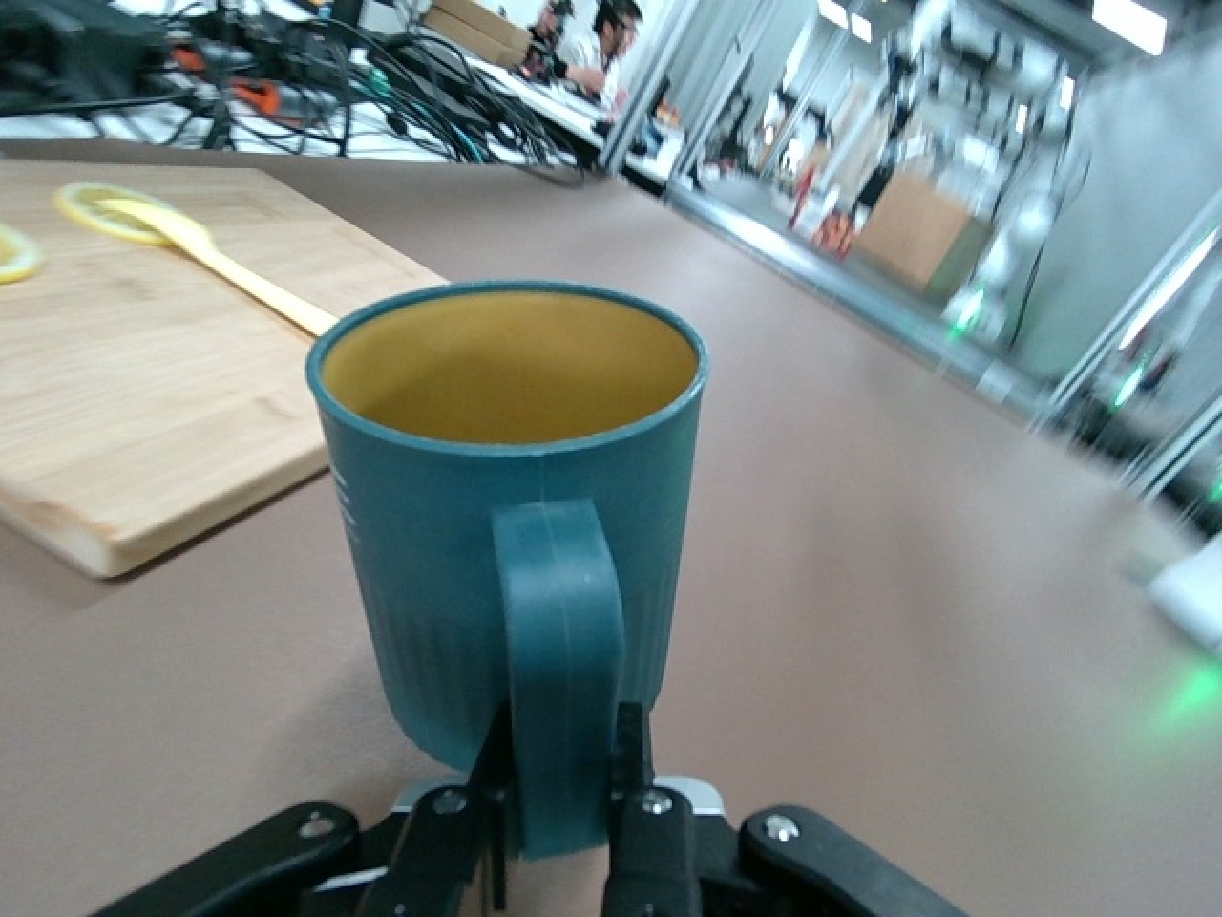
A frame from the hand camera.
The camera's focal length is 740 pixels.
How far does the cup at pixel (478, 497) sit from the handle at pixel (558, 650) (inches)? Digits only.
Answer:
1.1
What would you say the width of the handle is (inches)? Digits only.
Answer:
0.7
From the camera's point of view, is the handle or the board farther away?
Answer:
board
